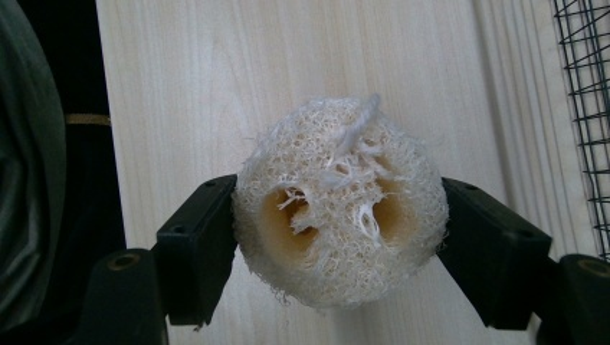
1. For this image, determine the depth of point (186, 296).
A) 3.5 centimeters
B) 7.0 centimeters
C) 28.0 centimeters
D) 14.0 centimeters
B
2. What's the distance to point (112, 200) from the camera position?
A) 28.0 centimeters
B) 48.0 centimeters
A
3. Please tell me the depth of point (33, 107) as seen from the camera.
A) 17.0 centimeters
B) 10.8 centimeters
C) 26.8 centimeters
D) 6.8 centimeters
C
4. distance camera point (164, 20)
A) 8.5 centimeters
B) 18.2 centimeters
B
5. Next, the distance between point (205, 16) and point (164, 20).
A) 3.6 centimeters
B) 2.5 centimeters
B
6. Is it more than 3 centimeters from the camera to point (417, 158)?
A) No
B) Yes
B
